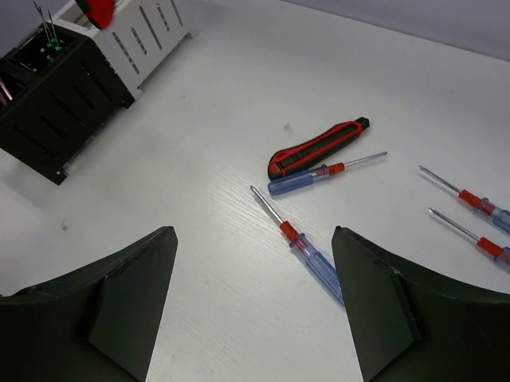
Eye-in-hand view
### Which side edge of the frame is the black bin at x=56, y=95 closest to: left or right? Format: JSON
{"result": "left"}

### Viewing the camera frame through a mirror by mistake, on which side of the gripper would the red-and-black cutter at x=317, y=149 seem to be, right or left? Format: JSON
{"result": "left"}

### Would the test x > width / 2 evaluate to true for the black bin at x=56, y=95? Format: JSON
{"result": "no"}

